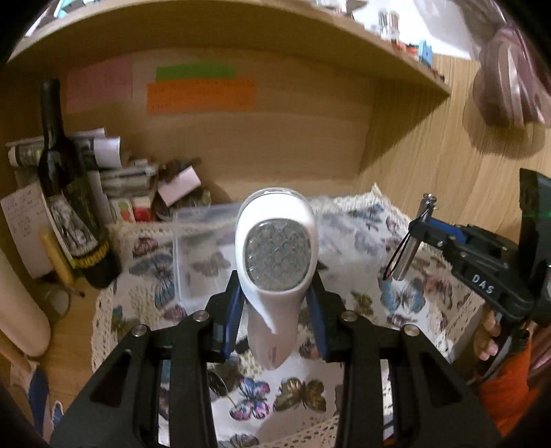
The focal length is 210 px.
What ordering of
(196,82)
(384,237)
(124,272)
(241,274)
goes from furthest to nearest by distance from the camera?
(384,237), (196,82), (124,272), (241,274)

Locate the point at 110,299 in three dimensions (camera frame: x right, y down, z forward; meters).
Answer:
(-0.229, 0.107, 0.212)

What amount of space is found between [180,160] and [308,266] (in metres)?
0.333

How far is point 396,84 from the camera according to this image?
36.4 centimetres

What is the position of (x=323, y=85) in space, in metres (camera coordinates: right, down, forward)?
(0.105, -0.302, 0.386)

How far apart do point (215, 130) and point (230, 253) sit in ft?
0.761

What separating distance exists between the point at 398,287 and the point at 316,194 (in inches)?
12.93

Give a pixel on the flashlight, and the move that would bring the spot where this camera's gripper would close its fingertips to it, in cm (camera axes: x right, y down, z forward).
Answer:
(411, 241), offset (13.6, -1.6, 5.0)

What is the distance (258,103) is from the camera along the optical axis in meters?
0.367

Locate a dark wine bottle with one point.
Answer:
(65, 192)

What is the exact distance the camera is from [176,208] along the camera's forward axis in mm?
336

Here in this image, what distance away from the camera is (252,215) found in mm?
98

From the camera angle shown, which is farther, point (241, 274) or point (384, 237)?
point (384, 237)

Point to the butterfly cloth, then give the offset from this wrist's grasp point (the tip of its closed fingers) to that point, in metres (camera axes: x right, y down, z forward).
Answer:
[261, 396], offset (-0.014, 0.138, 0.029)

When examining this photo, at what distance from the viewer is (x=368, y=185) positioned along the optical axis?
1.766 ft

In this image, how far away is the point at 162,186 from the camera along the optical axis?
0.311 m

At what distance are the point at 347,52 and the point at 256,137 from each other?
24.6 cm

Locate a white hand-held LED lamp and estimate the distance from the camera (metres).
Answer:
[275, 241], 0.096 metres

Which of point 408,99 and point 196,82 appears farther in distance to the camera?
point 408,99

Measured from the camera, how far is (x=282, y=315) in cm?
10.1

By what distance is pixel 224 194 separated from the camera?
449 mm
